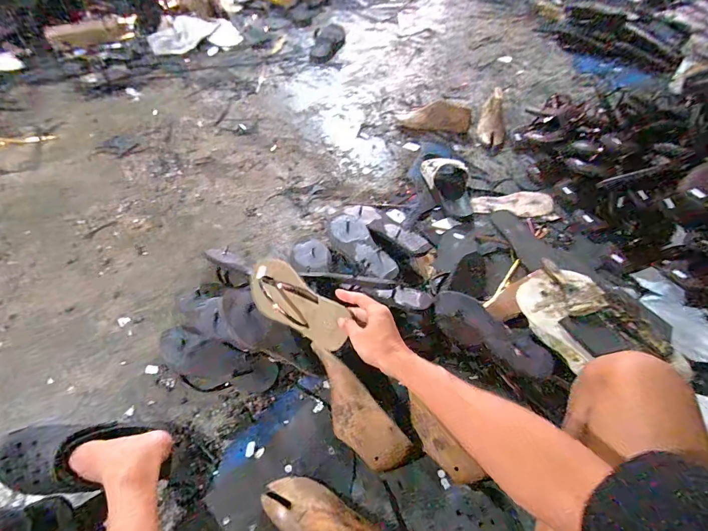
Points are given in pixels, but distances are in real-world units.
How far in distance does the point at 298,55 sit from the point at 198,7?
19.99 inches

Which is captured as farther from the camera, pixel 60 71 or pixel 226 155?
pixel 60 71

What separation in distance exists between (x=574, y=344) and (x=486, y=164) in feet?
2.036

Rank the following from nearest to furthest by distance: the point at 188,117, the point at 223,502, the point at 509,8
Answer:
1. the point at 223,502
2. the point at 188,117
3. the point at 509,8

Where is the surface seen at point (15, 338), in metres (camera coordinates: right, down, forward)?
(-0.716, 0.155, 0.775)

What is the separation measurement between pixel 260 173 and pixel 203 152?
204mm

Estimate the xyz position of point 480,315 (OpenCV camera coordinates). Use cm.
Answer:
(24.1, 9.5, 69.8)

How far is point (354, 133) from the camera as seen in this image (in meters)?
1.160

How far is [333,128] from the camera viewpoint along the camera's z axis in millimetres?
1174

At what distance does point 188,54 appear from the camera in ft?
4.514

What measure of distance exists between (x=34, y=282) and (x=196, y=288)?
0.394 m

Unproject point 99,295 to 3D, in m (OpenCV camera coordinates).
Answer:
(-0.581, 0.069, 0.837)

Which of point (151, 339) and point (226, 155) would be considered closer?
point (151, 339)

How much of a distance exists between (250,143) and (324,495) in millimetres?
981

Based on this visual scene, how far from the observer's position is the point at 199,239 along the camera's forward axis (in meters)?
0.909

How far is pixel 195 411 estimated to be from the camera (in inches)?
26.79

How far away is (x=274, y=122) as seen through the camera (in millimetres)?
1196

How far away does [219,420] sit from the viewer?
675 millimetres

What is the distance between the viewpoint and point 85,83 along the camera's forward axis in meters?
1.274

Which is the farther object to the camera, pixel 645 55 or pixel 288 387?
pixel 645 55

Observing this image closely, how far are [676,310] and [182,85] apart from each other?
1.534m

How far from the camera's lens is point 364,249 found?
0.825 metres

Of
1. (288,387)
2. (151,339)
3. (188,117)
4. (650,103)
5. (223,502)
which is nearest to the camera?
(223,502)
